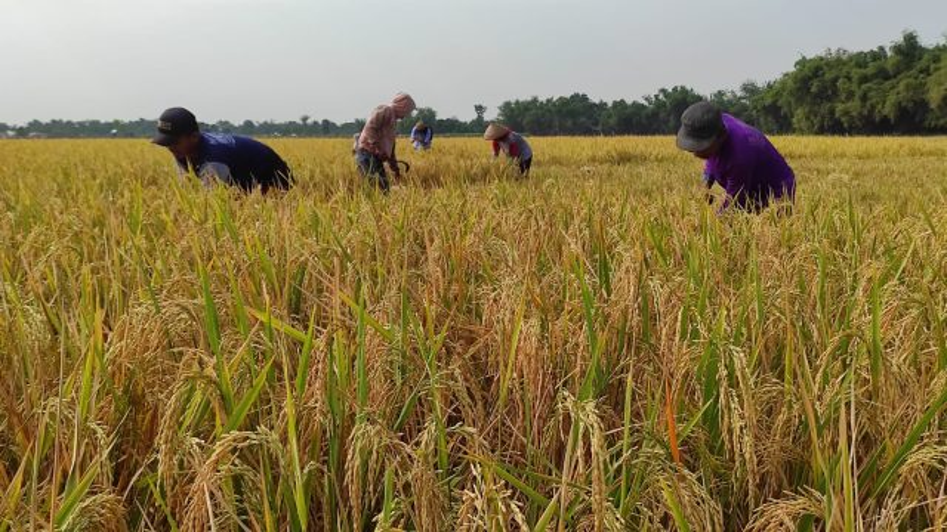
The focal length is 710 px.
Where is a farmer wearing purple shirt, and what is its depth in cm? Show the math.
Pixel: (736, 158)
Edges: (684, 111), (790, 203)
Span in pixels = √((790 − 684)² + (203 − 111)²) = 140 px
True span ≈ 85.5 cm
Distance from the camera = focal length × true span ÷ span in pixels = 710 × 85.5 ÷ 140 = 433.6 cm
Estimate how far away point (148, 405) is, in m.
1.78
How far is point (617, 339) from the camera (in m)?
1.94
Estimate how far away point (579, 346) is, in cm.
185.7
